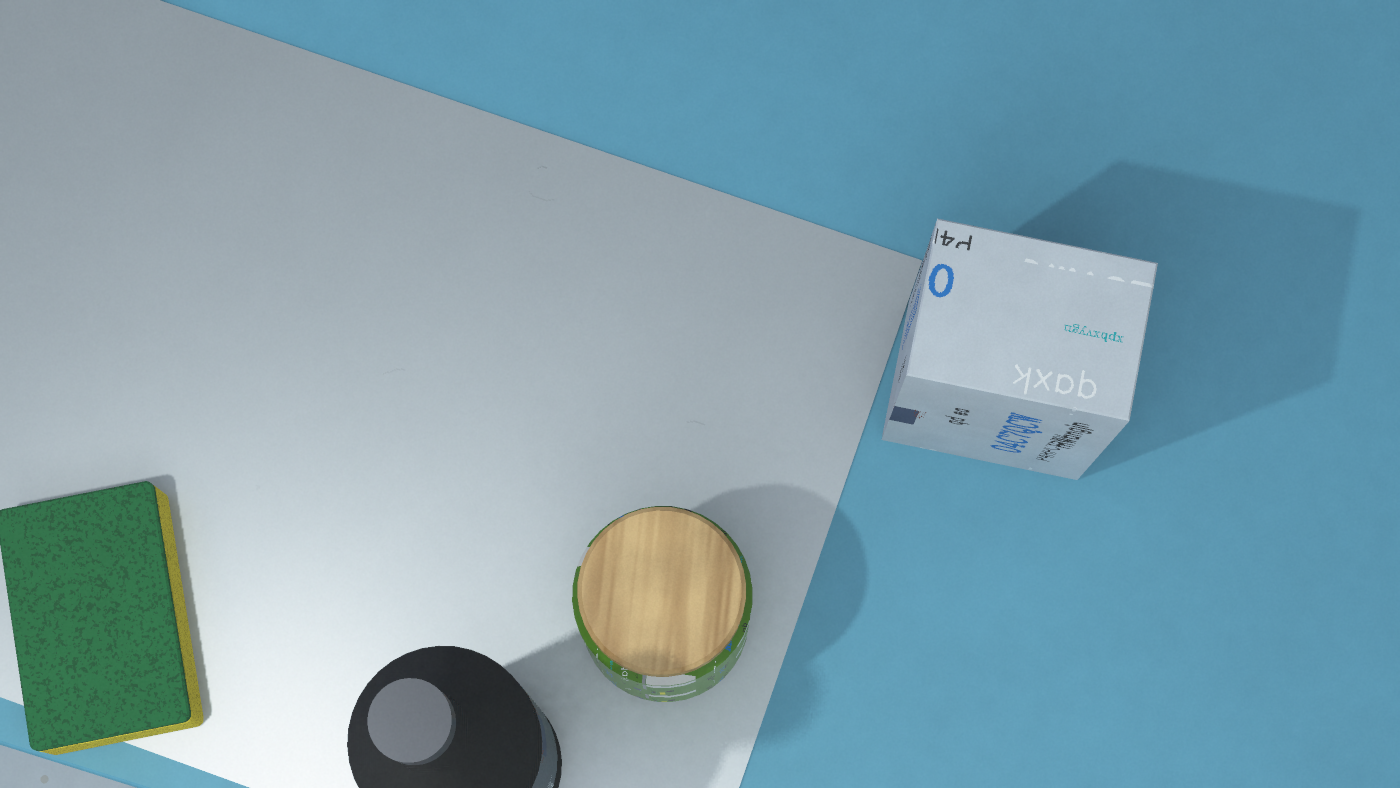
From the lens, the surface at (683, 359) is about 1.244 meters away.
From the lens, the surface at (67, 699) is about 1.175 meters away.
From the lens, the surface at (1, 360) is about 1.244 meters away.
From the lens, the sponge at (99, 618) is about 1.182 meters away.
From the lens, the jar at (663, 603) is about 1.101 meters away.
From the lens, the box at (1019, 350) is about 1.087 meters away.
